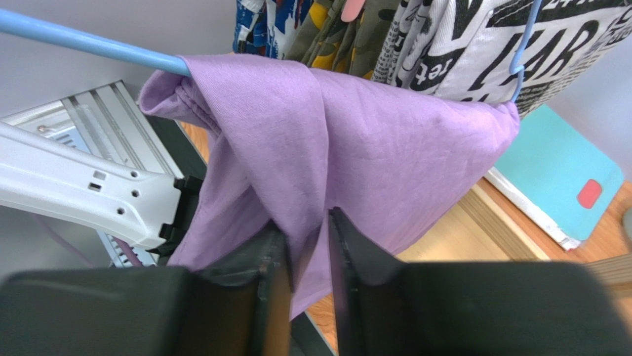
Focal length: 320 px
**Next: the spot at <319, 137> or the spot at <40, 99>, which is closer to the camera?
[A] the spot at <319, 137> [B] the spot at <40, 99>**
A

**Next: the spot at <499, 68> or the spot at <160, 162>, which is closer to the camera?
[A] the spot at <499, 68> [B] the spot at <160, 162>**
A

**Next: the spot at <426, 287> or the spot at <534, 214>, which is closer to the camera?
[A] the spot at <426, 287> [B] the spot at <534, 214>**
A

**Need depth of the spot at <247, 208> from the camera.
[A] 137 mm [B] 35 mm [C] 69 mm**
A

